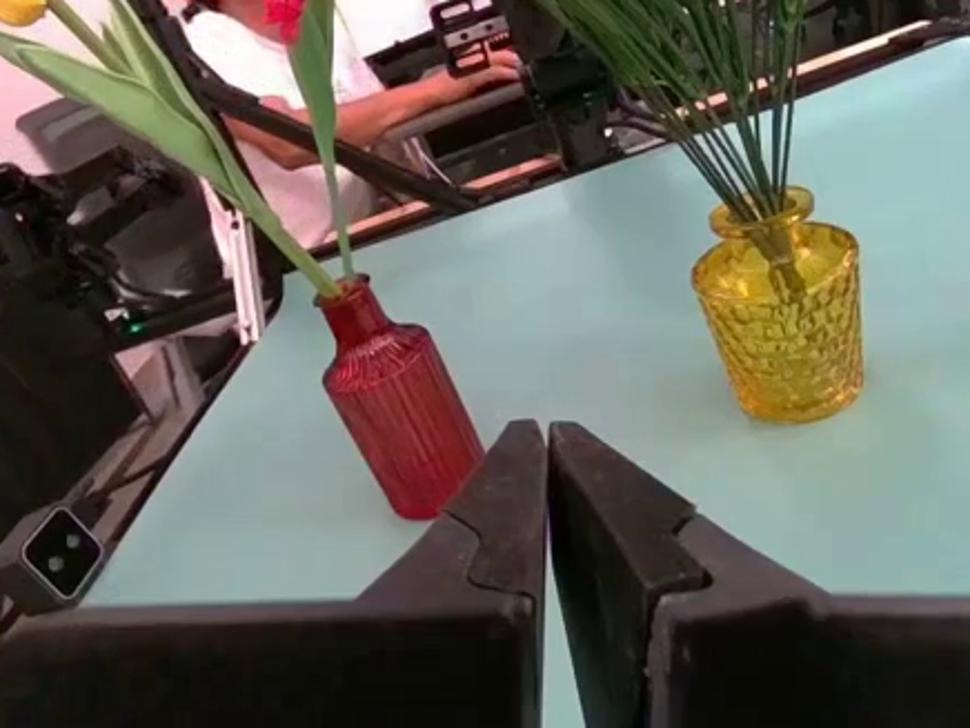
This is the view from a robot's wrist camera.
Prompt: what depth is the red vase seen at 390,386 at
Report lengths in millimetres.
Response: 344

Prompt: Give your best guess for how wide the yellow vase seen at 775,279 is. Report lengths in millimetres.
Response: 65

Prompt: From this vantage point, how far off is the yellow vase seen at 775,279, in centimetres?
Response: 30.4

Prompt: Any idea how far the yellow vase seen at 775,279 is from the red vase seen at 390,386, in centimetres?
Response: 17.9

